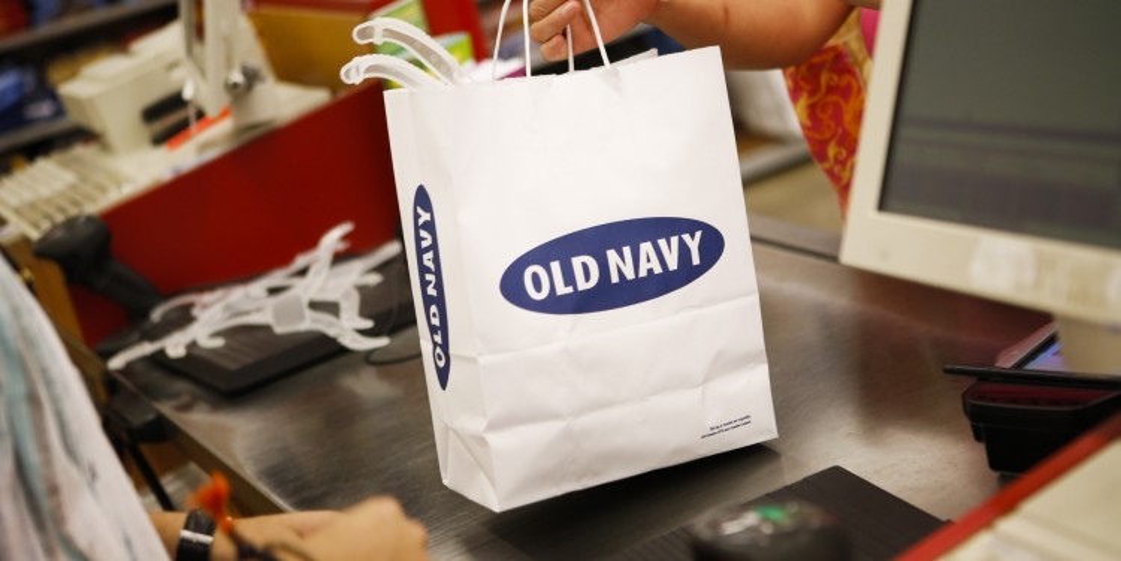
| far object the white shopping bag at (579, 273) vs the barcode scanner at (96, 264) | barcode scanner |
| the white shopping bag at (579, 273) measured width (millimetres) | 252 |
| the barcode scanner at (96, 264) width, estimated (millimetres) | 69 |
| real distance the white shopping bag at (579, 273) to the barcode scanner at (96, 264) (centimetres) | 100.0 |
